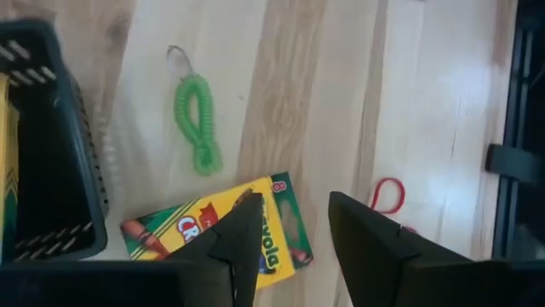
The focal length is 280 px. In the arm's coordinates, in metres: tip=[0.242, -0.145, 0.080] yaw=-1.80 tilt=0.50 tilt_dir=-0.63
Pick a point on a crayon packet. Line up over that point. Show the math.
Crayon packet: at (226, 203)
Going straight down, the gripper lands at: (261, 196)
Error right in the image ≈ -0.026 m
Error up in the image ≈ -0.004 m
Image right, in the arm's axes = (cos(yaw), sin(yaw)) = (cos(-1.80), sin(-1.80)) = (-0.227, -0.974)
Image up, in the arm's axes = (-sin(yaw), cos(yaw)) = (0.974, -0.227)
Move = error right × image right + error up × image up = -0.026 × (-0.227, -0.974) + (-0.004) × (0.974, -0.227) = (0.002, 0.026) m
Target = tip + move = (0.242, -0.145) + (0.002, 0.026) = (0.244, -0.119) m
Length of the move = √(0.002² + 0.026²) = 0.026 m
Lined up before the move (within 0.02 m)? 0.026 ≥ 0.02, so no
